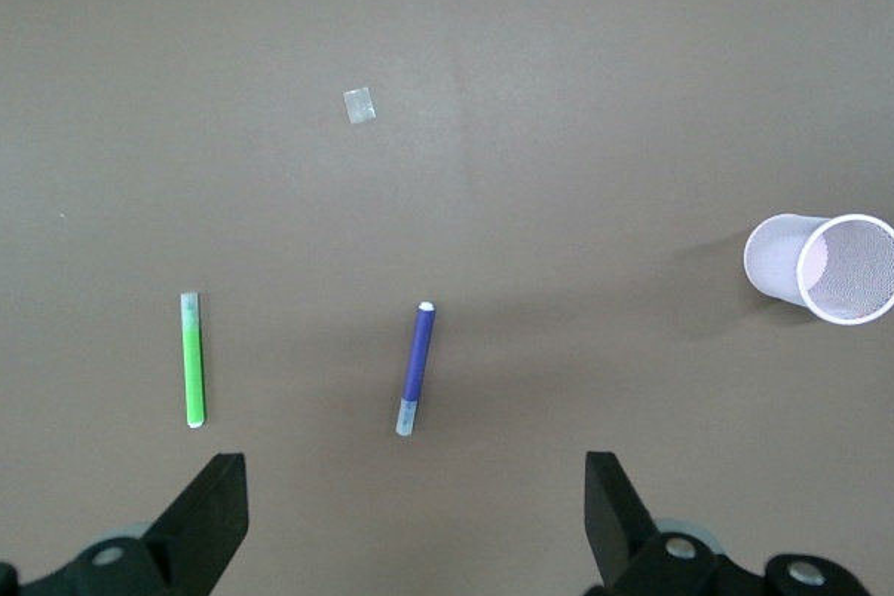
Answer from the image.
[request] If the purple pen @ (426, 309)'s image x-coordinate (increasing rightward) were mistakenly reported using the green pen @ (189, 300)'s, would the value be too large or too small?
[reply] too small
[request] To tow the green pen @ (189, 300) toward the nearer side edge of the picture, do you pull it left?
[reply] yes
